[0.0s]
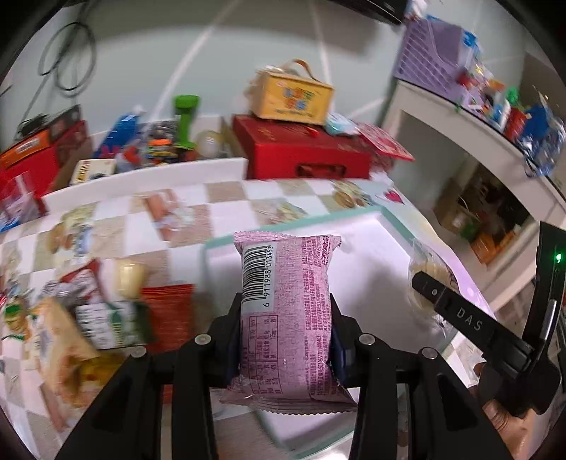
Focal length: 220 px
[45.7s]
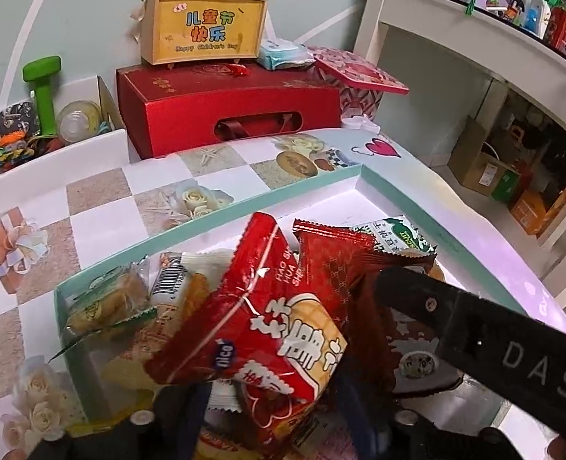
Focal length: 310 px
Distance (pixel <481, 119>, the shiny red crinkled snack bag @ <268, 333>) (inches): 73.9
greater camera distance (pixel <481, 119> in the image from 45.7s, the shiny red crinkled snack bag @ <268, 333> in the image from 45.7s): pixel <481, 119> in the image from 45.7s
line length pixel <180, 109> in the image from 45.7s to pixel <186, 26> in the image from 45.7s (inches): 7.9
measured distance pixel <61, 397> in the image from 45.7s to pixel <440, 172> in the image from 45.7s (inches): 68.6
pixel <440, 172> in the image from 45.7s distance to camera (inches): 59.0
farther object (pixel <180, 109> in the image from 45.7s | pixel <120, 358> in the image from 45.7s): pixel <180, 109> in the image from 45.7s
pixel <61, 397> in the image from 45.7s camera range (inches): 5.2
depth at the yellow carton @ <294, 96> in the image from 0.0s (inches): 19.0
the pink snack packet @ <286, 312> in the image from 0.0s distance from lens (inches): 3.4
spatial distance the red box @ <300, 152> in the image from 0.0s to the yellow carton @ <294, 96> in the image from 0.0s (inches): 7.6
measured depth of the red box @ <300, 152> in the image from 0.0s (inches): 17.7
